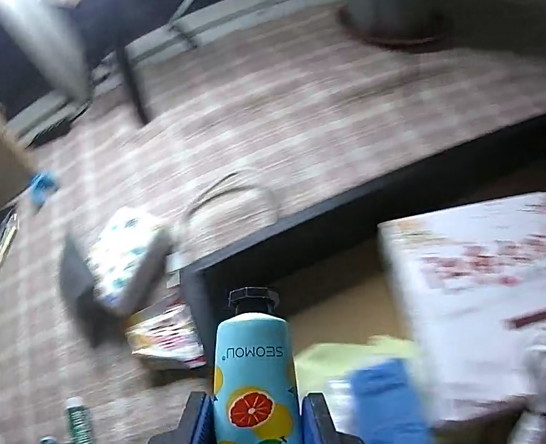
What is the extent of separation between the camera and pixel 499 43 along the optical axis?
14.59 inches

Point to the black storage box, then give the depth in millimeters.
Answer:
(317, 218), 227 millimeters

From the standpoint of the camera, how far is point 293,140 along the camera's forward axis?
12.83 inches

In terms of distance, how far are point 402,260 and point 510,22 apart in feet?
1.45

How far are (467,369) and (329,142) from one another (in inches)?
8.44

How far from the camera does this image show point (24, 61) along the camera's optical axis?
0.41m

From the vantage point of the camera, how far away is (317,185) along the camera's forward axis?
29.3 cm

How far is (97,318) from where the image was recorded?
267mm

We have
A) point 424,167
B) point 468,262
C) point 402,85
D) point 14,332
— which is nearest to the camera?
point 468,262

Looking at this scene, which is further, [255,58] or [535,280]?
[255,58]

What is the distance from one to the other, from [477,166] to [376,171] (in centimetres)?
7.9

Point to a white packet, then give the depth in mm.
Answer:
(496, 294), 174 mm

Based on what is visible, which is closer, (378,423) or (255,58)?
(378,423)

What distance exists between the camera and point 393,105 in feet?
1.08

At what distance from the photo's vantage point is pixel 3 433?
22.9 cm

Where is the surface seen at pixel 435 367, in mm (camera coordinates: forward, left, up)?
(158, -77, -65)

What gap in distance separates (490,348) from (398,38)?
13.65 inches

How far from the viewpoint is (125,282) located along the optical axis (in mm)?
248

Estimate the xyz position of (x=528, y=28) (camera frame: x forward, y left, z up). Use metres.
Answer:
(0.388, -0.343, 0.286)
